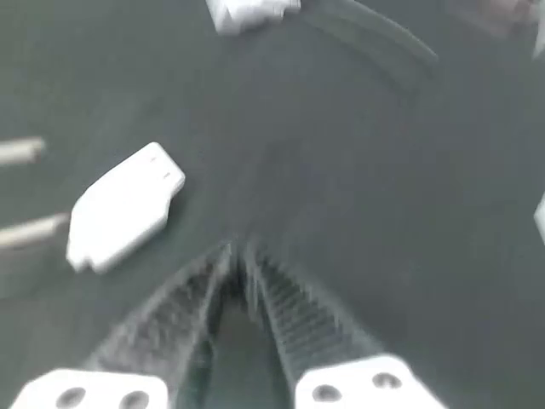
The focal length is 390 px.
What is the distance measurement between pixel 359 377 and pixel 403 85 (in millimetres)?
287

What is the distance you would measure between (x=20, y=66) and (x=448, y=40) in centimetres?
34.6

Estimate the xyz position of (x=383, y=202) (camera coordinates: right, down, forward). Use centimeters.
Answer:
(7.9, 0.2, 26.4)

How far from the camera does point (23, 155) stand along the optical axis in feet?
0.789

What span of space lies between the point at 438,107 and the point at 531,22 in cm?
17.1

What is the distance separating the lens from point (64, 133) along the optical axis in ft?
0.824

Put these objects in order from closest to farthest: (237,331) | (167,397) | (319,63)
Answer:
(167,397) → (237,331) → (319,63)

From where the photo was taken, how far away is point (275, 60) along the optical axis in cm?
30.8

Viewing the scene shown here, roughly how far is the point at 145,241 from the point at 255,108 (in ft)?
0.407

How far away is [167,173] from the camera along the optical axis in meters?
0.238

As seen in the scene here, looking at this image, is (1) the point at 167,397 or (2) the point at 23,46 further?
(2) the point at 23,46

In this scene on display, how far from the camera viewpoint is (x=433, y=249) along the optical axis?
255mm

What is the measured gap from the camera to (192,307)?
0.099m

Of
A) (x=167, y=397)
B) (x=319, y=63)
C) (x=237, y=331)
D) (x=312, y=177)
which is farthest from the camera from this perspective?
(x=319, y=63)

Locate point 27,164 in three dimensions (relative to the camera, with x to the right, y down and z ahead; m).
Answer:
(-0.147, -0.021, 0.239)

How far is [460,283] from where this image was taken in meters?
0.247

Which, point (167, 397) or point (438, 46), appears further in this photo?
point (438, 46)

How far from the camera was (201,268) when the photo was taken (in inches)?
4.61

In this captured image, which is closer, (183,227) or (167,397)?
(167,397)

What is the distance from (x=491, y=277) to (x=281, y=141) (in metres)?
0.165

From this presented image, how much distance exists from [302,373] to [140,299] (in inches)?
6.09

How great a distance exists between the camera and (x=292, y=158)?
269 millimetres

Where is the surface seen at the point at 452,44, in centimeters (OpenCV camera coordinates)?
(16.5, -13.8, 34.6)
